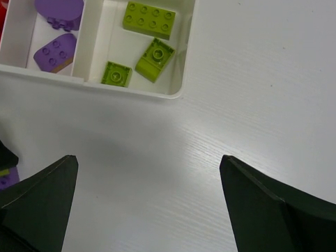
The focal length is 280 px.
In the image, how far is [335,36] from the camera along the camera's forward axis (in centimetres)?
37.7

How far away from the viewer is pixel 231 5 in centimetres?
37.4

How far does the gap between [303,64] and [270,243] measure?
1.122 ft

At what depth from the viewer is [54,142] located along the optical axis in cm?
36.0

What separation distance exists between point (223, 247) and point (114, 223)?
146 mm

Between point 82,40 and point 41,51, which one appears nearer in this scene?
point 82,40

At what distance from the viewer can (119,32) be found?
36.6cm

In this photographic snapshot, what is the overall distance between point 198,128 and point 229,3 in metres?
0.177

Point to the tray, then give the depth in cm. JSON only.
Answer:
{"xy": [192, 26], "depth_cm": 27.9}

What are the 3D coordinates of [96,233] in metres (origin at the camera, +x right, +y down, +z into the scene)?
(-0.094, 0.142, 0.357)

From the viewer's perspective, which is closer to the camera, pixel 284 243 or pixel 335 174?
pixel 284 243

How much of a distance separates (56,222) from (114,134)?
25.3 cm

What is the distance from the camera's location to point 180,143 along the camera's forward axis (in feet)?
1.198

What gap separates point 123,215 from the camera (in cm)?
35.9

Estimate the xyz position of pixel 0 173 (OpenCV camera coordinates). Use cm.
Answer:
(-21.0, 5.9, 33.2)

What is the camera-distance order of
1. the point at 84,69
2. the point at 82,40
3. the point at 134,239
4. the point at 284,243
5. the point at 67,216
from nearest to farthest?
1. the point at 284,243
2. the point at 67,216
3. the point at 82,40
4. the point at 84,69
5. the point at 134,239

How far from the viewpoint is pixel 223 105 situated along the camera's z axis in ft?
1.210

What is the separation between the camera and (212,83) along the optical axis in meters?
0.369
